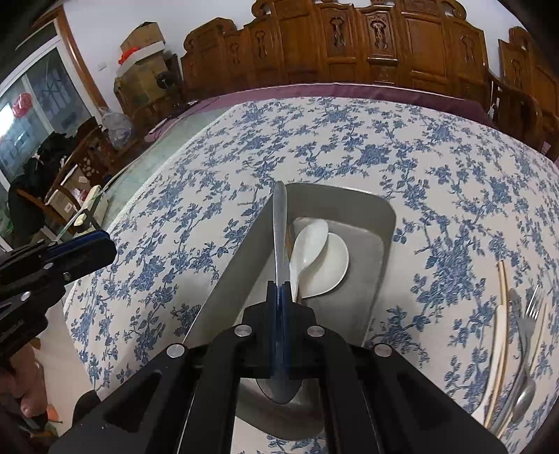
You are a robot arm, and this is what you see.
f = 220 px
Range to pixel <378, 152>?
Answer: 301 mm.
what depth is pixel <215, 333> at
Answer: 173 mm.
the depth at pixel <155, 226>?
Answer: 333 mm.
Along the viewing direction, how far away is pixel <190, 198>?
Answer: 350 mm.
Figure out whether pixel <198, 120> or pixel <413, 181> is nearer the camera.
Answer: Pixel <413, 181>.
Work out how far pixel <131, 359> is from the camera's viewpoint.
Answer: 194 mm.
